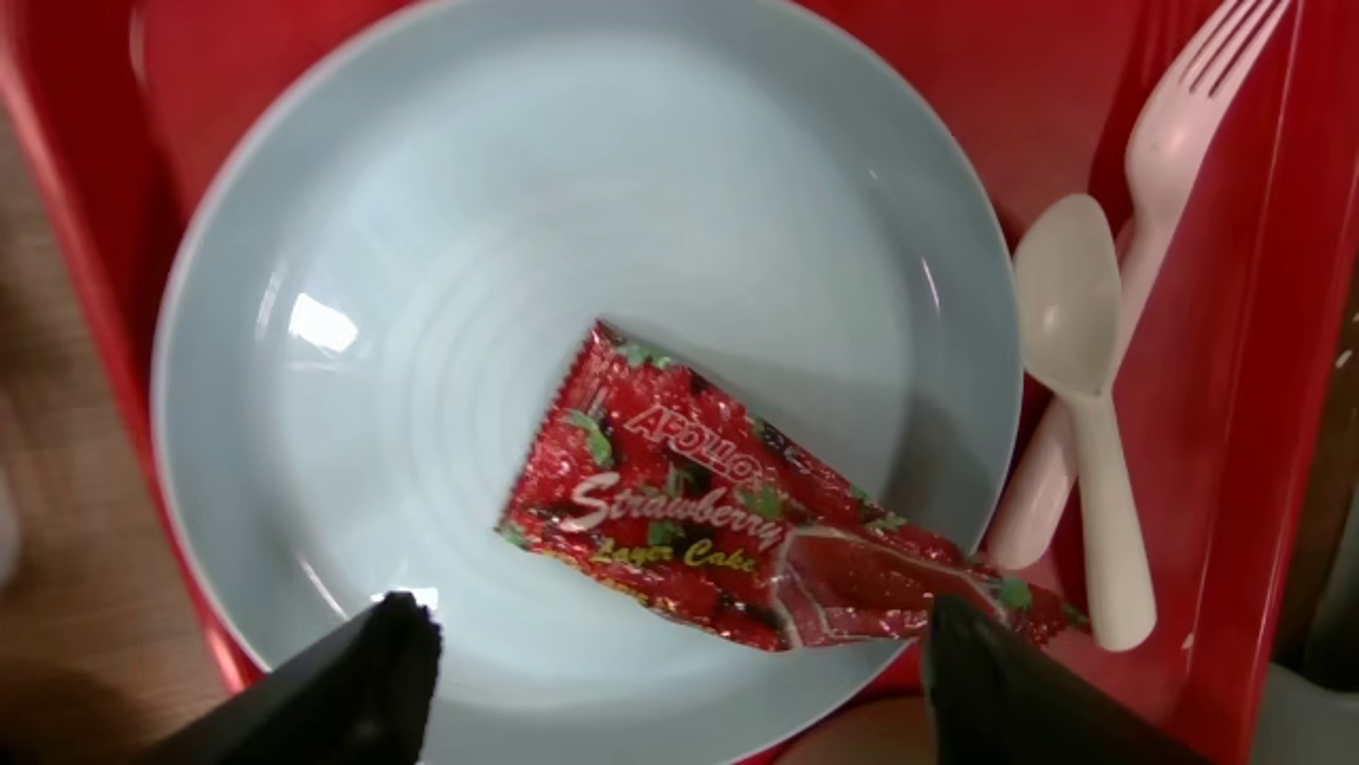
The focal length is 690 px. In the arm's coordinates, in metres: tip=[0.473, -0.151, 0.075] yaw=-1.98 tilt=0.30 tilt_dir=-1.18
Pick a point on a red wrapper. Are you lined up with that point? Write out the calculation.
Red wrapper: pixel (684, 511)
Spot straight below the gripper: (613, 456)
Gap right in the image ≈ 0.016 m
Gap up in the image ≈ -0.014 m
Image right, in the arm's axes = (cos(yaw), sin(yaw)) = (cos(-1.98), sin(-1.98)) = (-0.398, -0.917)
Image up, in the arm's axes = (-sin(yaw), cos(yaw)) = (0.917, -0.398)
Move = gap right × image right + gap up × image up = 0.016 × (-0.398, -0.917) + (-0.014) × (0.917, -0.398) = (-0.019, -0.009) m
Target = tip + move = (0.473, -0.151) + (-0.019, -0.009) = (0.454, -0.160) m
Distance to move = √((-0.019)² + (-0.009)²) = 0.021 m
Lined up (within 0.02 m)? 0.021 ≥ 0.02, so no
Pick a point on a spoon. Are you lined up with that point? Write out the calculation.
Spoon: pixel (1071, 298)
Spot straight below the gripper: (613, 456)
Gap right in the image ≈ 0.113 m
Gap up in the image ≈ 0.037 m
Image right, in the arm's axes = (cos(yaw), sin(yaw)) = (cos(-1.98), sin(-1.98)) = (-0.398, -0.917)
Image up, in the arm's axes = (-sin(yaw), cos(yaw)) = (0.917, -0.398)
Move = gap right × image right + gap up × image up = 0.113 × (-0.398, -0.917) + 0.037 × (0.917, -0.398) = (-0.011, -0.118) m
Target = tip + move = (0.473, -0.151) + (-0.011, -0.118) = (0.462, -0.269) m
Distance to move = √((-0.011)² + (-0.118)²) = 0.119 m
Lined up (within 0.02 m)? 0.119 ≥ 0.02, so no
